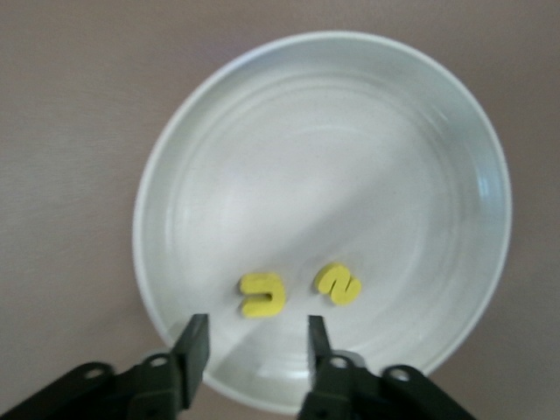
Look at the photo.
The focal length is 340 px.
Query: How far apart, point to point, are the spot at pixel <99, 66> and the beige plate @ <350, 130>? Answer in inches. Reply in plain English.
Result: Estimated: 5.1 in.
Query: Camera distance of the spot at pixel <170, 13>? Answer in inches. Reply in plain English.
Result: 6.4 in or so.
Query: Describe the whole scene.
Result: A round, pale plate or shallow dish sits on a plain brownish surface. Two small yellow curved pieces, which look like letters or numbers, lie in its lower part. Two black gripper fingers reach in from the bottom of the view.
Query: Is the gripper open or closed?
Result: It is open.
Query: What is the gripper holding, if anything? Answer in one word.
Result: Nothing
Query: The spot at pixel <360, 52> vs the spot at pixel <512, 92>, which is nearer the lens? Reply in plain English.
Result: The spot at pixel <360, 52> is closer.
